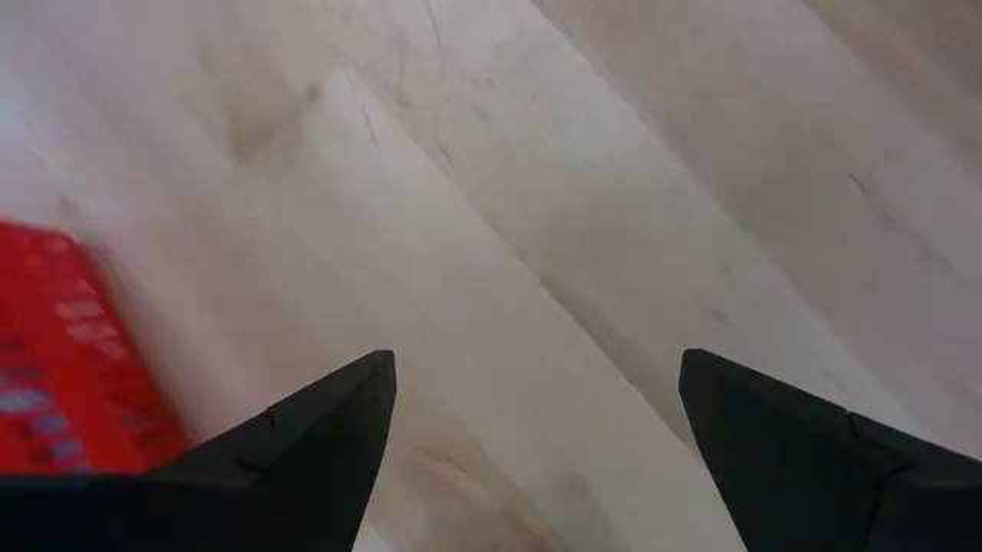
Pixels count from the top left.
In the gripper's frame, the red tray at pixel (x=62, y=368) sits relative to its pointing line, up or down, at 0.7 cm down.
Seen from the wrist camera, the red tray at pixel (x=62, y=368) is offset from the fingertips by 11.8 cm left.
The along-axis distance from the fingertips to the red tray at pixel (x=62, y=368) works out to 1.0 cm.
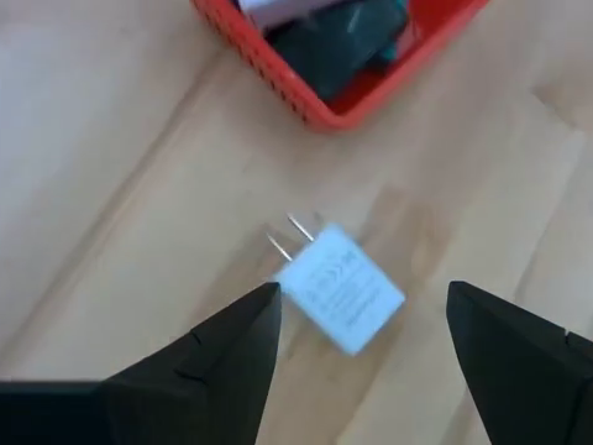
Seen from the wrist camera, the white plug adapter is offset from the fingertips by 0.6 cm left.
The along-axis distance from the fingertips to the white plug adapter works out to 5.6 cm.
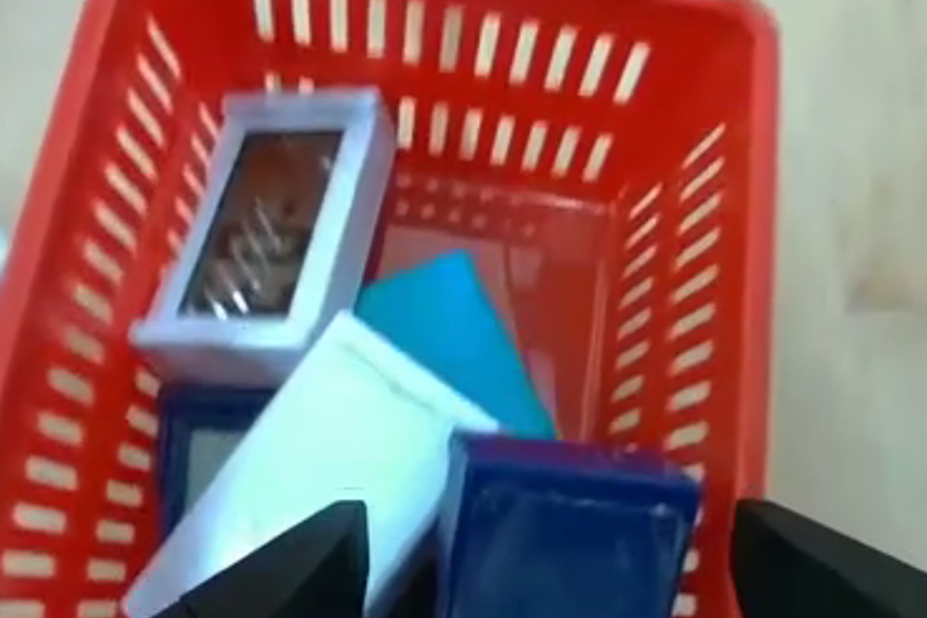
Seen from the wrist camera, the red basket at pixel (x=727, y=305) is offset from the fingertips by 2.9 cm right.
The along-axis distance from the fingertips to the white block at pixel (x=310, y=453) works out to 1.9 cm.
